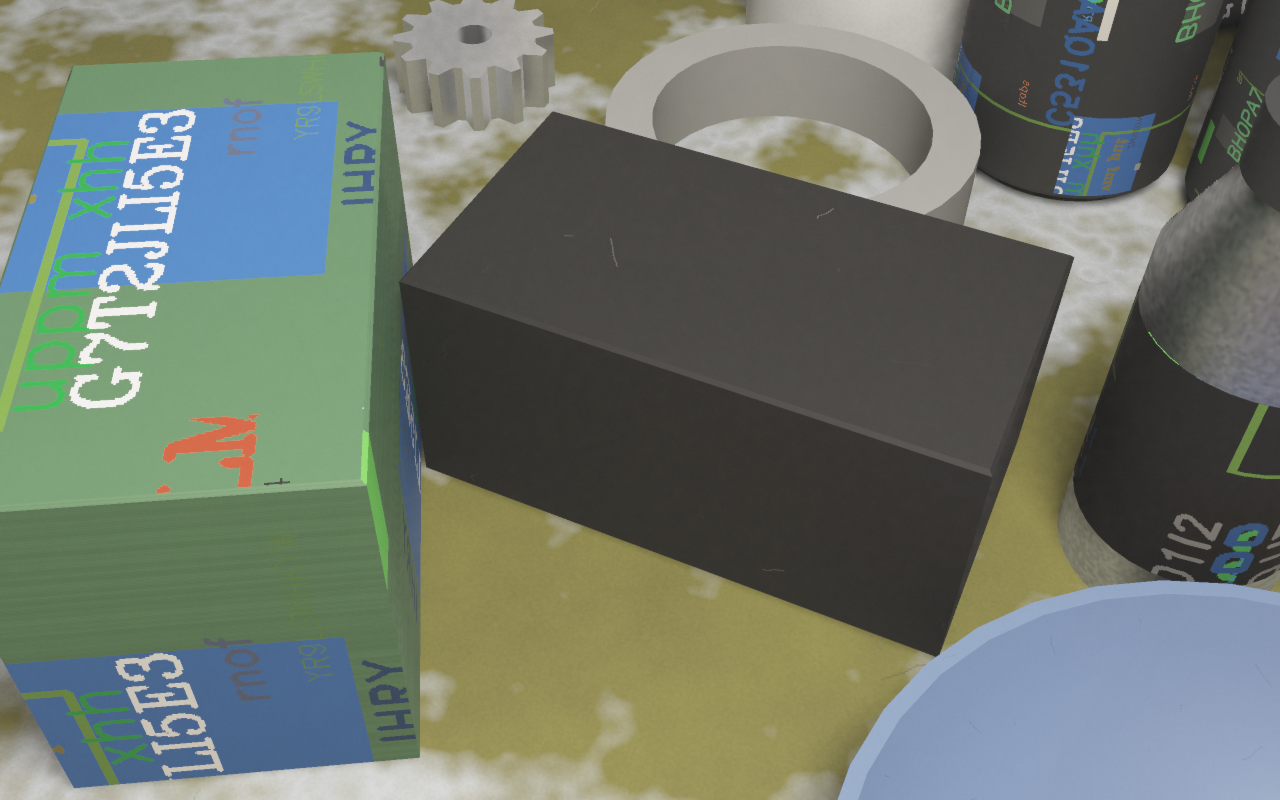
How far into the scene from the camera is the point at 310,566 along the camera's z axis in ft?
0.714

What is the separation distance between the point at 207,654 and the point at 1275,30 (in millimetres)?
282

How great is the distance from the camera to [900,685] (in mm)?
276

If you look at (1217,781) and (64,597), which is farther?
(1217,781)

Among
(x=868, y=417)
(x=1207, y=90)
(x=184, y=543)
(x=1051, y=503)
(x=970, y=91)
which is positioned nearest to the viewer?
(x=184, y=543)

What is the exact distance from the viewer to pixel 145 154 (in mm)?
262

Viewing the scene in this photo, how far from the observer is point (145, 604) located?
0.721 ft

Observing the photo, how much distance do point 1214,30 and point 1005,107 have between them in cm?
5.6

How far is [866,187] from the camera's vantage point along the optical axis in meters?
0.392

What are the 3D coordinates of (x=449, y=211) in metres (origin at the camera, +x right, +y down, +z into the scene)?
(-0.053, -0.052, 0.381)

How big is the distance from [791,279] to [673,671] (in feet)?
0.270

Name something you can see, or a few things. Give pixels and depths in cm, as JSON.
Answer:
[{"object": "box", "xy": [213, 424], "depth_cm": 21.3}]

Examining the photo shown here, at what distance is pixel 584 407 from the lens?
27.5cm

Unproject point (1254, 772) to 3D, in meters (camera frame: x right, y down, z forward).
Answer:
(0.112, 0.068, 0.250)

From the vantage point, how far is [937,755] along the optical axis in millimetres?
236

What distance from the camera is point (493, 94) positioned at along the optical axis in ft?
1.335

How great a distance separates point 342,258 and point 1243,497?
171 millimetres

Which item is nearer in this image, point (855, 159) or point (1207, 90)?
point (855, 159)
